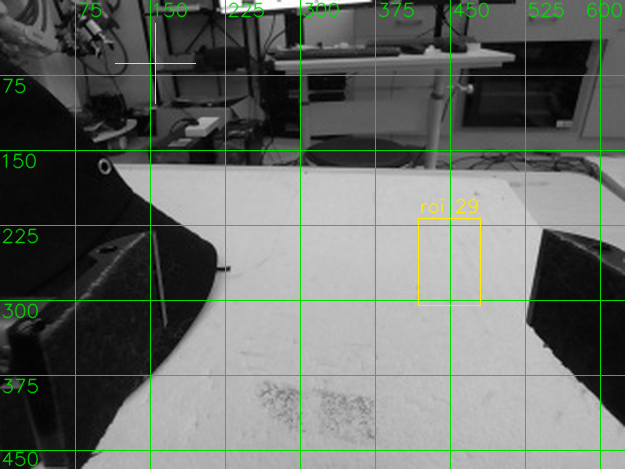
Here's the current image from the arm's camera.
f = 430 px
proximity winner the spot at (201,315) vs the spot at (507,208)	The spot at (201,315)
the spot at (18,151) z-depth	20.5 cm
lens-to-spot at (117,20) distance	309.9 cm
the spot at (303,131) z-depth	192.6 cm
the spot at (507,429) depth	17.3 cm
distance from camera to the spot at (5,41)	245.7 cm
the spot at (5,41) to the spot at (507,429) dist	322.1 cm
